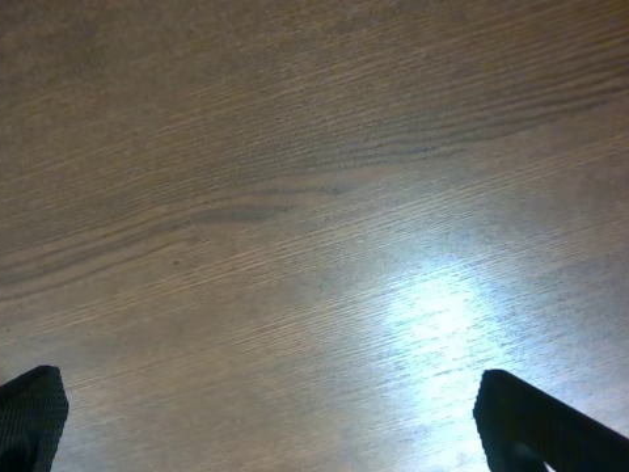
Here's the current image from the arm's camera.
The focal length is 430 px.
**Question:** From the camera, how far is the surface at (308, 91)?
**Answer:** Roughly 0.245 metres.

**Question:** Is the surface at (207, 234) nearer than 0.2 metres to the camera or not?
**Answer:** No.

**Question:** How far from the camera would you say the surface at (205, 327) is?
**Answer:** Roughly 0.275 metres.

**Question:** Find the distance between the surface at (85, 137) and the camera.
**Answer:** Roughly 0.229 metres.

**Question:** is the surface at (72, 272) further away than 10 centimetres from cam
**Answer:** Yes.

